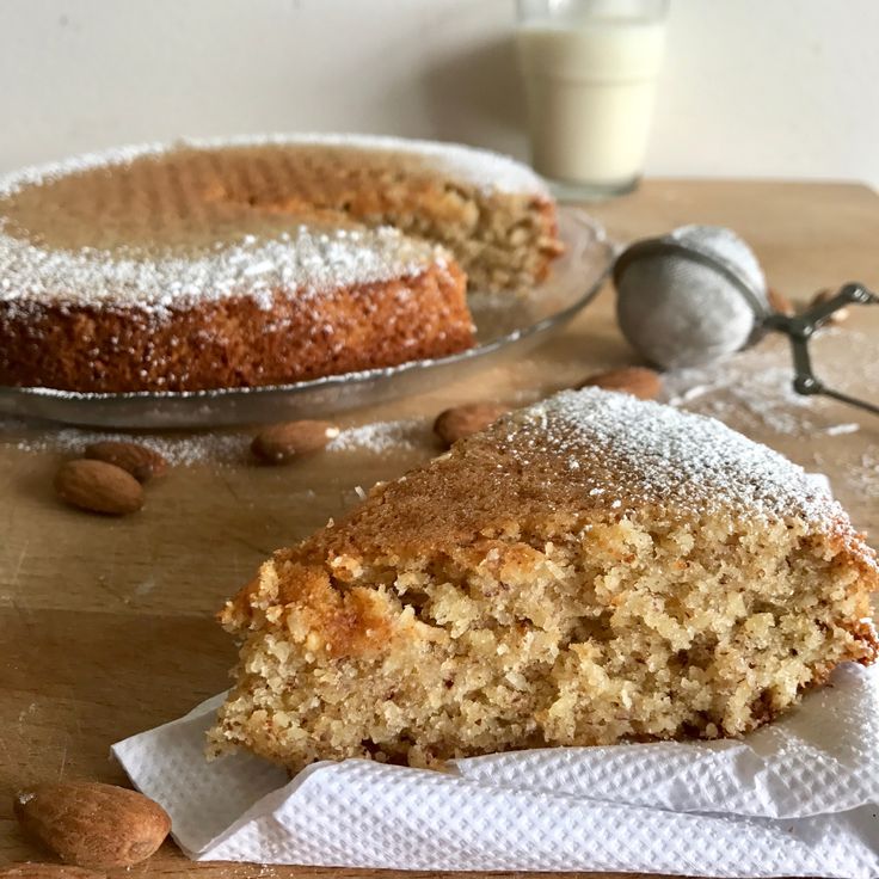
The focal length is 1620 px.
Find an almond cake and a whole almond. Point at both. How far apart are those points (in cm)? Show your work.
Almond cake: at (553, 594), depth ≈ 26.0 cm
Whole almond: at (93, 823), depth ≈ 23.9 cm
Difference across the image ≈ 7.6 cm
Depth difference = 26.0 − 23.9 = 2.1 cm
Straight-line distance = √(difference across the image² + depth difference²) = √(7.6² + 2.1²) = 7.9 cm
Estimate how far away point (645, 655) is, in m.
0.26
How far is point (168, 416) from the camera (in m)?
0.34
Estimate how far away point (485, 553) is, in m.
0.26
